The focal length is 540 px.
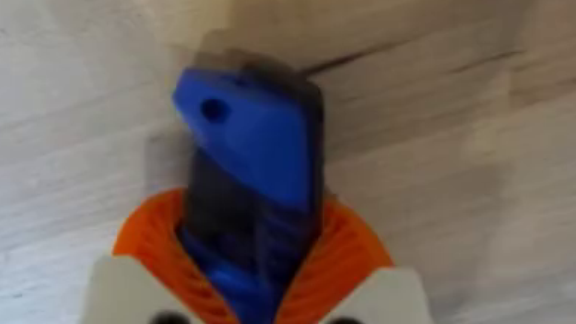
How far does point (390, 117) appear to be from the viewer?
176 mm

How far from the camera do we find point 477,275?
0.690 feet

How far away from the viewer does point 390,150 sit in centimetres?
18.2

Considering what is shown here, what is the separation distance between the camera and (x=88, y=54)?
0.497 ft

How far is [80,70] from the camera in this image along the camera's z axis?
0.154 meters

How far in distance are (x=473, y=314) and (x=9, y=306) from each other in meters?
0.178

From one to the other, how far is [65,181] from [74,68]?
3.8 cm

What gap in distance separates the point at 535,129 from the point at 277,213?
8.9 cm

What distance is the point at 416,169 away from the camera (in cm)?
18.8

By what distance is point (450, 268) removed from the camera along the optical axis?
0.677 feet

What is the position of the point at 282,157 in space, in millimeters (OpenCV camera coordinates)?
(-2, -1, 187)

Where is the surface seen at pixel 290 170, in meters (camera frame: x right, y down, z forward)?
(0.001, 0.003, 0.188)

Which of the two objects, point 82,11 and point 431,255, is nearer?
point 82,11

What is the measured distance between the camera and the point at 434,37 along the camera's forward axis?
163 millimetres

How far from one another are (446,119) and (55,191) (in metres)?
0.128

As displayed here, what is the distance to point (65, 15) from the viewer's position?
145mm

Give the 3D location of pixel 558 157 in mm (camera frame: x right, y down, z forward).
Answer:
(92, -1, 194)

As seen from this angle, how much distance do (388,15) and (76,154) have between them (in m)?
0.103

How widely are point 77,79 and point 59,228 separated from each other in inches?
2.06
